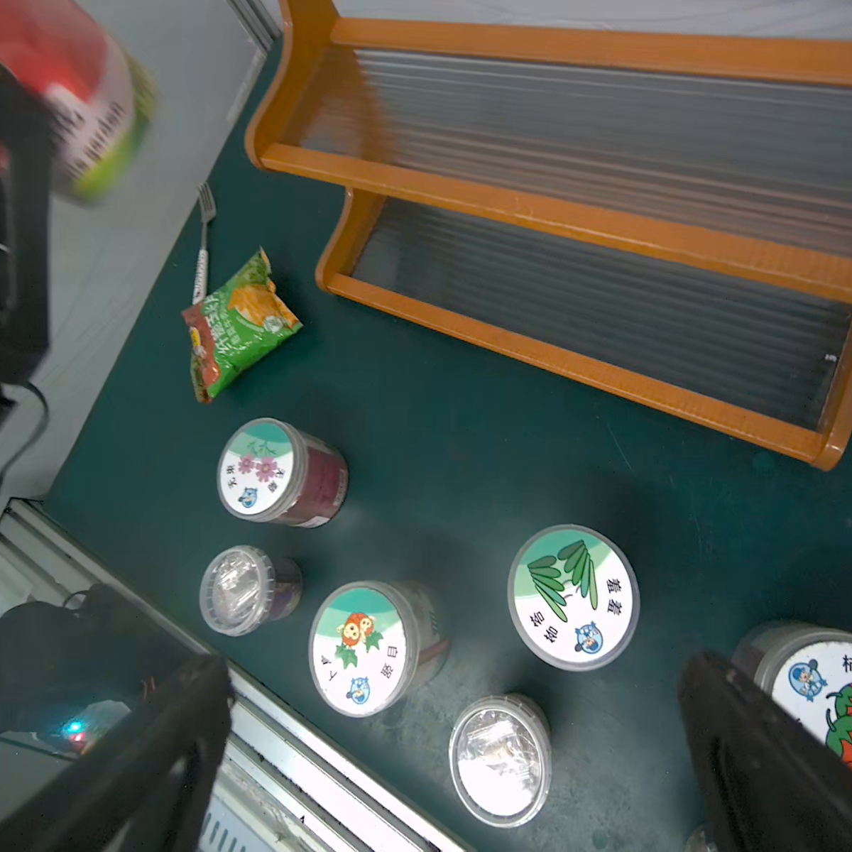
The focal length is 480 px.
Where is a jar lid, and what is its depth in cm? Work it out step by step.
Position in the image: (571, 578)
Edges: (510, 612), (634, 583)
Apparent span = √((634 - 510)² + (612 - 583)²) = 127 px
Real span ≈ 8.2 cm
Distance = focal length × real span / apparent span = 480 × 8.2 / 127 = 31.0 cm
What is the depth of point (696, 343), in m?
0.412
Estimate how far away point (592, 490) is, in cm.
40.8
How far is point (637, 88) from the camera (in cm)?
32.9
